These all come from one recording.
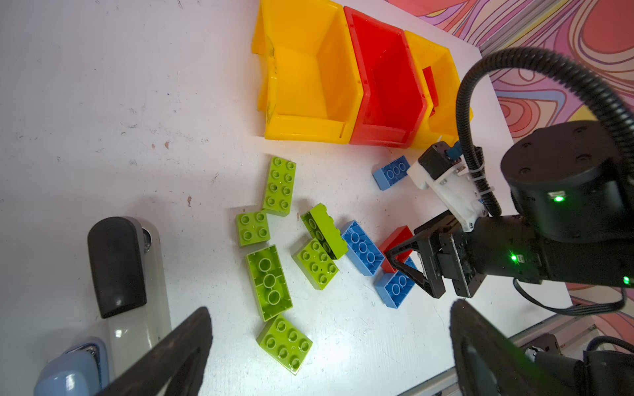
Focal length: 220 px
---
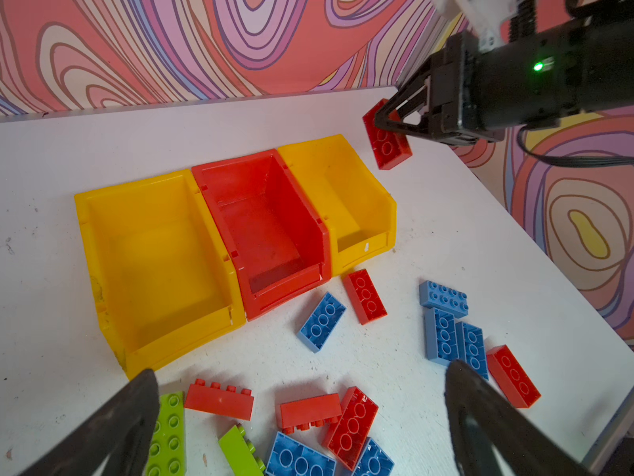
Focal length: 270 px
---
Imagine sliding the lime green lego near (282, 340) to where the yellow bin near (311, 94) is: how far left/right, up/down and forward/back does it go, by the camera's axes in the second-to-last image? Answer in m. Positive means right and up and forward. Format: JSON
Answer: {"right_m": 0.024, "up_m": 0.283, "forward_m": 0.124}
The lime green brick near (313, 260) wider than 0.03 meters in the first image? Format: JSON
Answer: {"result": true}
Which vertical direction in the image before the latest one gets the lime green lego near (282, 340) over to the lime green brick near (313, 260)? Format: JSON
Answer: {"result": "up"}
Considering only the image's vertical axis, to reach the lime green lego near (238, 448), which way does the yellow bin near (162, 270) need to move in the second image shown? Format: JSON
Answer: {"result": "down"}
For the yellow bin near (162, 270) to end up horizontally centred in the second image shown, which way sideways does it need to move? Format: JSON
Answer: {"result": "right"}
